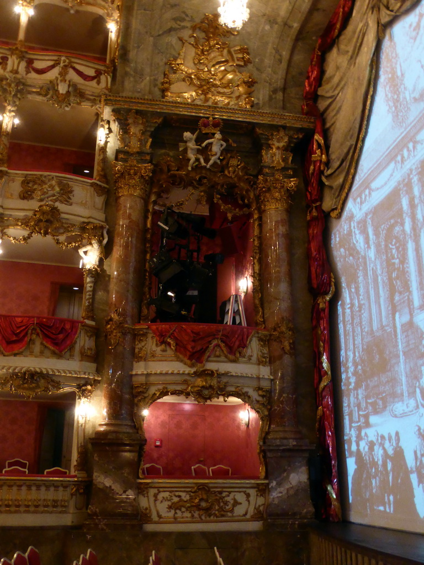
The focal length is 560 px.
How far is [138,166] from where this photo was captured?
39.2 ft

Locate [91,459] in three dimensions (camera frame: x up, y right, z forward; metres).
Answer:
(-3.29, -2.23, 10.34)

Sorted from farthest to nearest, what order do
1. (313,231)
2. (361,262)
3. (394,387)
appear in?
(313,231) → (361,262) → (394,387)

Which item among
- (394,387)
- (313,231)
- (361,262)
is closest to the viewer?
(394,387)

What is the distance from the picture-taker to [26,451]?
12703 mm

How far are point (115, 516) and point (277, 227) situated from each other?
656 centimetres

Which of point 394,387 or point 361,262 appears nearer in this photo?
point 394,387

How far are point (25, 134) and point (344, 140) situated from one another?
7829 mm

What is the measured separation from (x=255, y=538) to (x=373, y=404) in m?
3.15

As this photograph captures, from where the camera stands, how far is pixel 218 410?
44.9 ft

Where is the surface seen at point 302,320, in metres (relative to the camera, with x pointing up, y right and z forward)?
(-0.81, 1.93, 11.86)

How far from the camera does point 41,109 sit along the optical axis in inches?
504

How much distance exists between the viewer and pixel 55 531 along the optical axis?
9523 mm

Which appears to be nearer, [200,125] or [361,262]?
[361,262]

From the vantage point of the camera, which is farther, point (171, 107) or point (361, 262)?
point (171, 107)

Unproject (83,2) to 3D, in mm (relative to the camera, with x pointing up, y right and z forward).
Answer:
(6527, -3003, 12977)

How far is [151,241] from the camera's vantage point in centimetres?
1217

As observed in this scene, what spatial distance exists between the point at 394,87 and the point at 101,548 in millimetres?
9096

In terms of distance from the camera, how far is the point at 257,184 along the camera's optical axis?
12.5 metres

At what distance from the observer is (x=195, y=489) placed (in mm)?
10039

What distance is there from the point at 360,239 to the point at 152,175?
16.0ft

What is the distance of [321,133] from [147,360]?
20.5 feet

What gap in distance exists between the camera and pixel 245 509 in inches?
399
